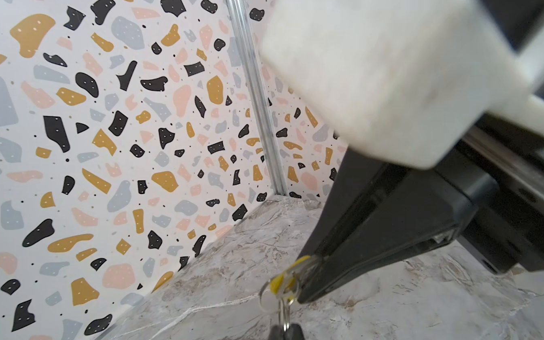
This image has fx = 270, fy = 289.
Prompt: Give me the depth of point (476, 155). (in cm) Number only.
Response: 9.2

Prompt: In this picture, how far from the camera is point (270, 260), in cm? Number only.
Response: 57.6

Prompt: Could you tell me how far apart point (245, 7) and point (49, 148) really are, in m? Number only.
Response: 0.549

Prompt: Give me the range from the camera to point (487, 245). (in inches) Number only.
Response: 4.4

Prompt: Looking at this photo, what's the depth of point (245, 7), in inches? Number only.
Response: 29.5

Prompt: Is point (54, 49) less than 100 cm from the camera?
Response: yes

